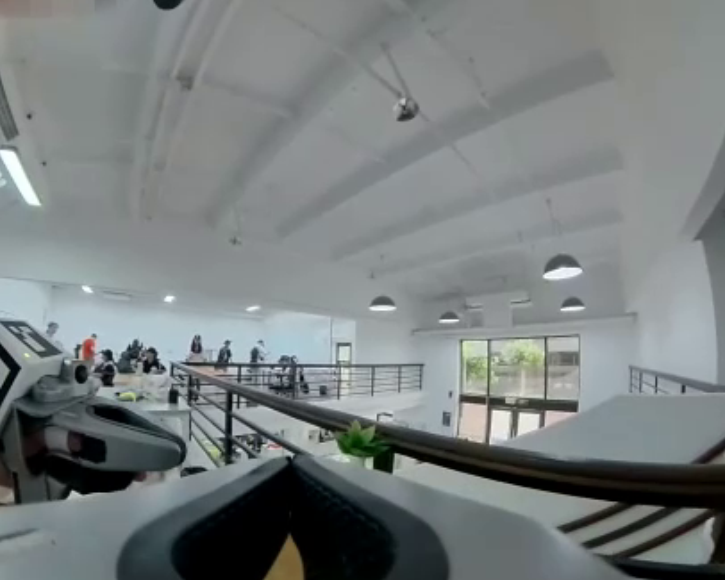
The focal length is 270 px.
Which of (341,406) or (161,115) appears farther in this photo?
(341,406)

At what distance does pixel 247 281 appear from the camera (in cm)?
492.8

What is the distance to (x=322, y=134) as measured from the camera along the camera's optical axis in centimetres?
313.4

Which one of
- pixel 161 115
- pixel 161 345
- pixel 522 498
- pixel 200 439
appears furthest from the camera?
pixel 161 345

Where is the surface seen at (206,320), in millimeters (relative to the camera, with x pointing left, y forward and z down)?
(3428, 5265, 619)

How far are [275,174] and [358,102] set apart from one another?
5.329ft

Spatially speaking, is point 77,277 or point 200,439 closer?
point 200,439

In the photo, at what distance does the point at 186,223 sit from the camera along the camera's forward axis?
4.241 m

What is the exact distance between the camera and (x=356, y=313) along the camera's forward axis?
6.552 meters

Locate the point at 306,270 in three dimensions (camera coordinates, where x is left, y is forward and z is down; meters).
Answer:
(1.206, 5.802, -0.444)

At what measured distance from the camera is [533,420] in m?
6.386

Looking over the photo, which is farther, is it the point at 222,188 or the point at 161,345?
the point at 161,345

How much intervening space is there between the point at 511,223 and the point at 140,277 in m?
6.790

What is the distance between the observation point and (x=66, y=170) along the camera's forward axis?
2165 mm

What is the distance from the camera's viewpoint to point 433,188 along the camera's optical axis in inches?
171.09

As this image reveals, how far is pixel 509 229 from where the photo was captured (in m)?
5.261

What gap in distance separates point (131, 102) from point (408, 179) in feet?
12.020

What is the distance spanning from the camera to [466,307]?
725.1 centimetres

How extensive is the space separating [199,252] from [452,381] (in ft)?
22.715

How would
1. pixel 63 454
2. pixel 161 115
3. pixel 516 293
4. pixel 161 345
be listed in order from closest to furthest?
pixel 63 454 → pixel 161 115 → pixel 161 345 → pixel 516 293

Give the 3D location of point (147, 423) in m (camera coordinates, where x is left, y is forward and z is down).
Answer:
(0.183, 0.167, 0.115)

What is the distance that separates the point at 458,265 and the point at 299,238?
374.2 cm

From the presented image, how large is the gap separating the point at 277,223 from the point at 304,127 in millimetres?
2815
